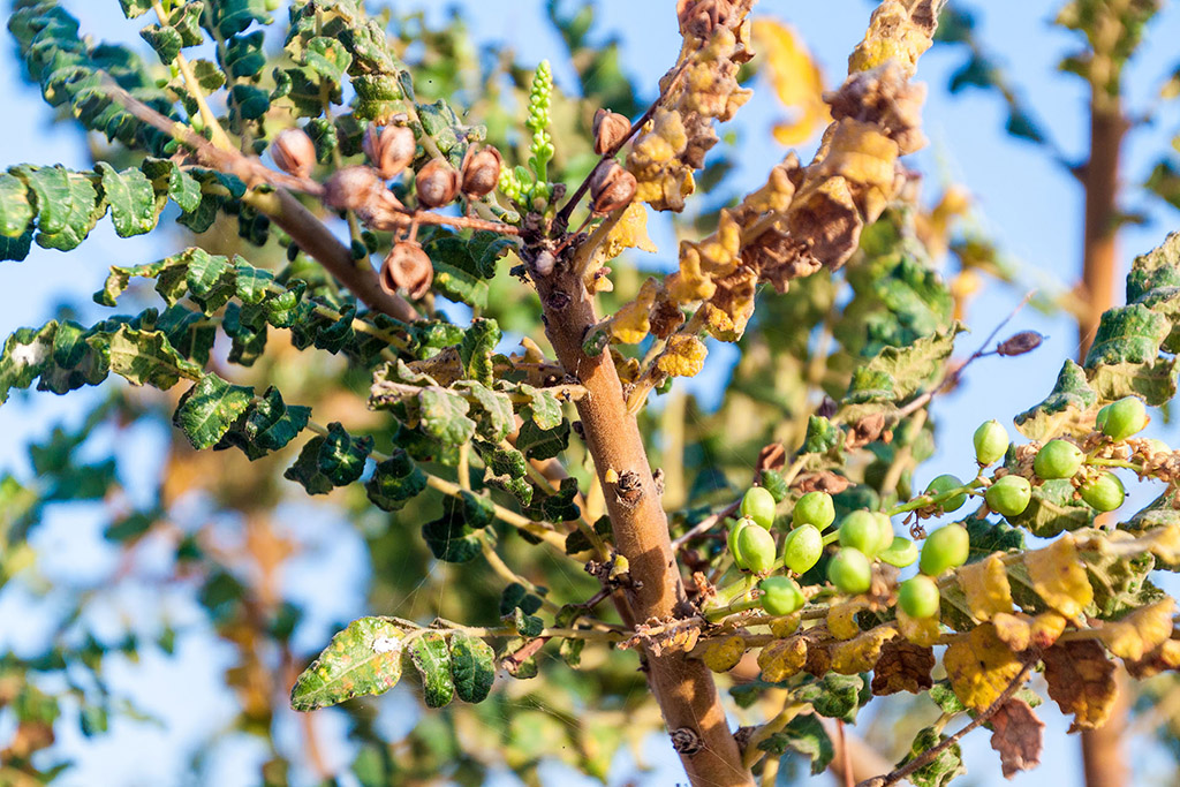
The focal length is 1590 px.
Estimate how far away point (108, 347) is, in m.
0.373
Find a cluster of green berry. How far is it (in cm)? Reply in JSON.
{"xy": [898, 549], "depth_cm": 33.6}
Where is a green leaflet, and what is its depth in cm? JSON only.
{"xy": [353, 665], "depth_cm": 34.8}
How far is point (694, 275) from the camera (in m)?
0.317
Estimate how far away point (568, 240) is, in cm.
33.7
